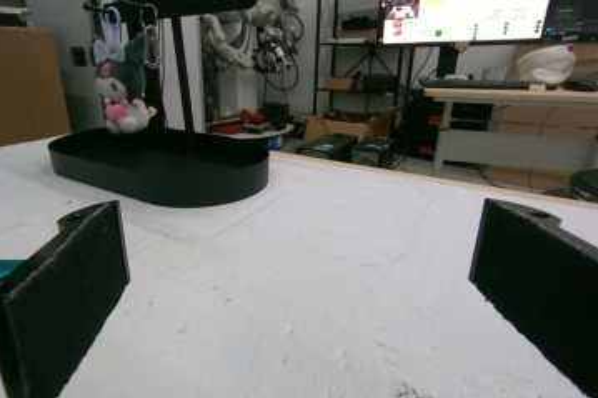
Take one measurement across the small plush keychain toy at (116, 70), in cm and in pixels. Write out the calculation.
True span ≈ 6.2 cm
Edge pixels: (94, 72), (141, 68)
Span in the image = √((141 − 94)² + (72 − 68)²) = 47 px
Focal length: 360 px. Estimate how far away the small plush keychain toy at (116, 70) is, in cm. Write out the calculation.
Depth = focal length × true span ÷ span in the image = 360 × 6.2 ÷ 47 = 47.5 cm
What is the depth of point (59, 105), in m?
1.946
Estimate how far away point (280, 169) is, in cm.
43.9
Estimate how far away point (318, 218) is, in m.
0.310
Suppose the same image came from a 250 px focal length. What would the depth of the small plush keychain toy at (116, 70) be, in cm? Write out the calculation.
Depth = focal length × true span ÷ span in the image = 250 × 6.2 ÷ 47 = 33.0 cm
